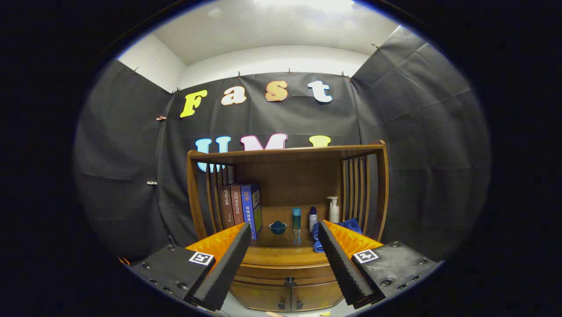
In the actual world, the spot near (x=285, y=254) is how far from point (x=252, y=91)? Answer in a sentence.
As the crow flies, the spot near (x=285, y=254) to point (x=252, y=91) is 149.7 centimeters.
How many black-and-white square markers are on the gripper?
There are two square markers on the gripper.
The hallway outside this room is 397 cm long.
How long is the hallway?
397 cm
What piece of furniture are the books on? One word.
Shelf
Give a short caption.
A gripper with orange parts reaches toward a wooden cabinet in front of a black curtain with colorful letters.
